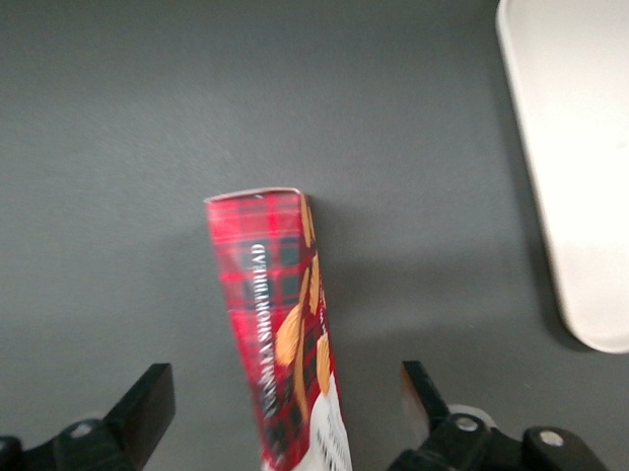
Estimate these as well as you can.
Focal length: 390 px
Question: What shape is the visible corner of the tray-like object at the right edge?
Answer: Rounded

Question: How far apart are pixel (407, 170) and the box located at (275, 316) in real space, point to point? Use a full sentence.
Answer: The segment joining pixel (407, 170) and the box located at (275, 316) has a length of 15.5 cm.

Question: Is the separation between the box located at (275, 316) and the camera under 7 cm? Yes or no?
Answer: No

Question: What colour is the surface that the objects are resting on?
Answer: The surface is dark grey.

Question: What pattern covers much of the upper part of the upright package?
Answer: It has a plaid, tartan-style check pattern.

